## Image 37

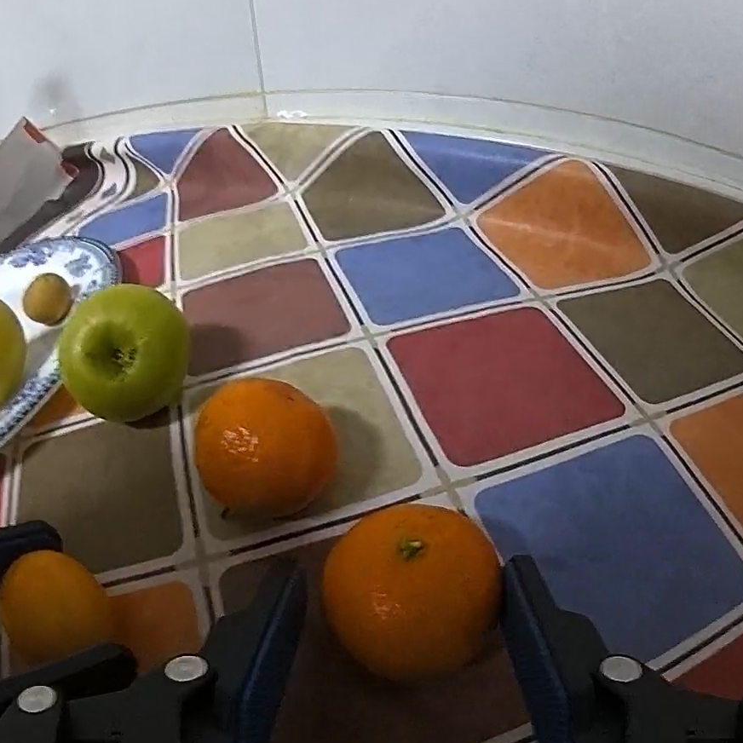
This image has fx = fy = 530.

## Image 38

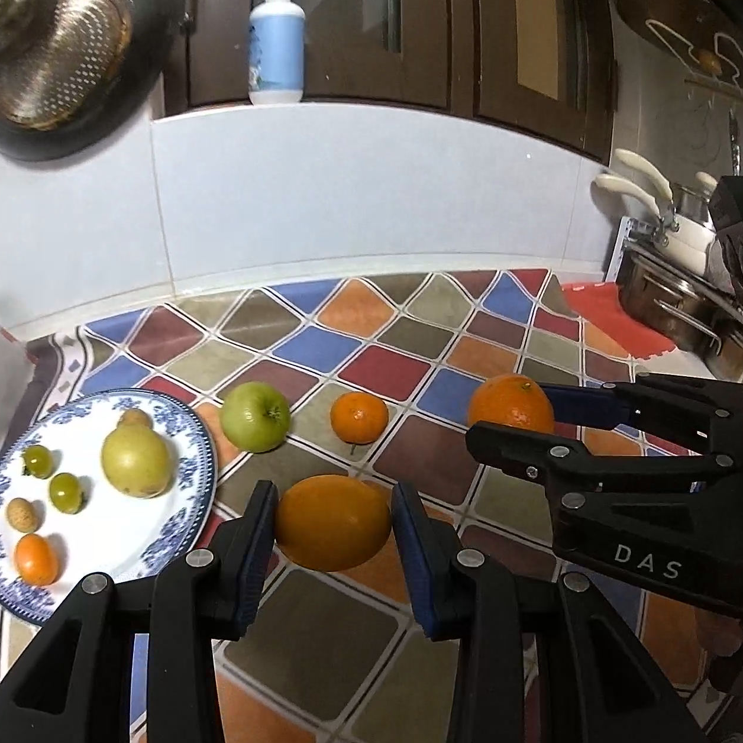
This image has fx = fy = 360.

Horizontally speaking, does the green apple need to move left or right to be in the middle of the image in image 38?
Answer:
right
